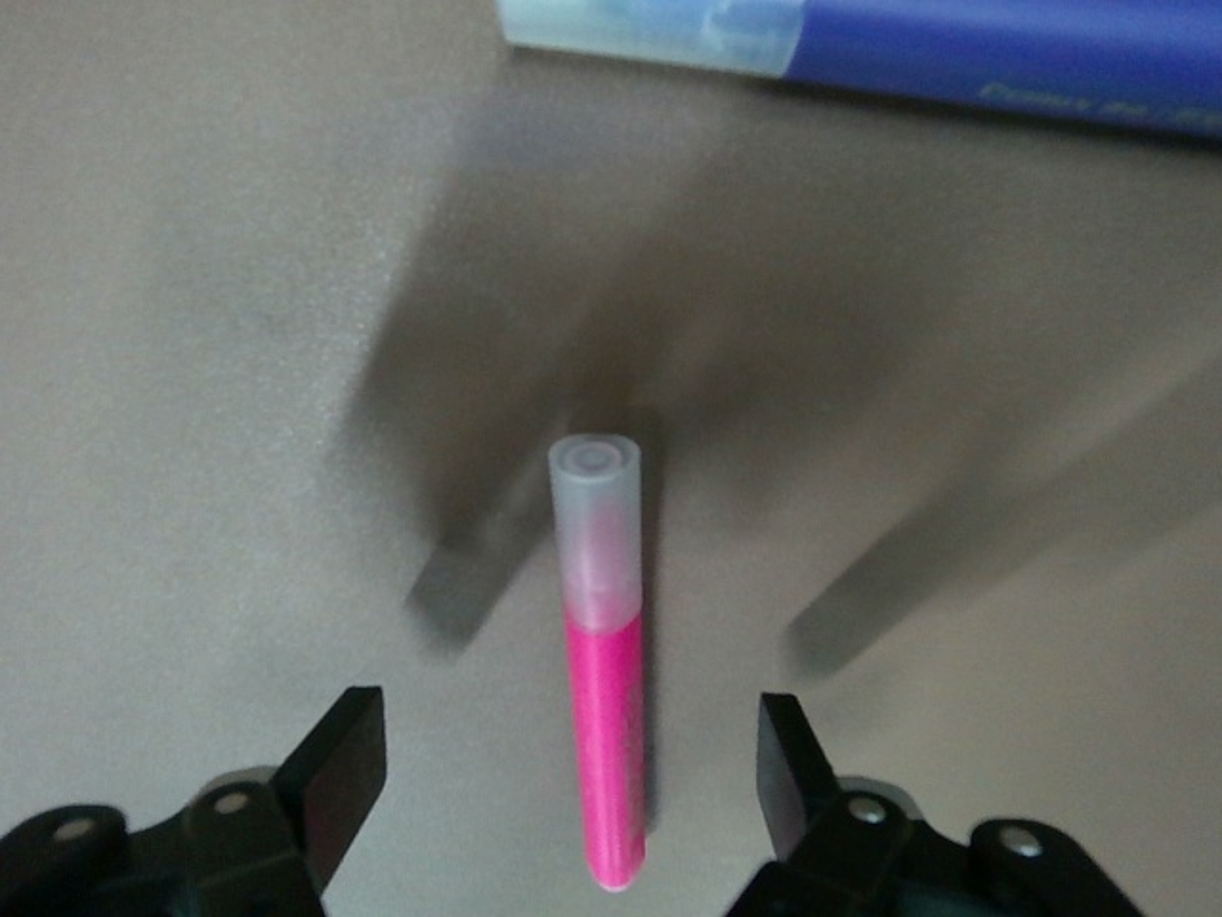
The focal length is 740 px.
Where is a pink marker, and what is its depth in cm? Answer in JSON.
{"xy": [604, 746], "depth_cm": 16.6}
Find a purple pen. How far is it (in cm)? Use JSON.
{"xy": [955, 48], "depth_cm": 8.8}
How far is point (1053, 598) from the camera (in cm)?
14.5
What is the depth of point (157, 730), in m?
0.195
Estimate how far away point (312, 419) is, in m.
0.136
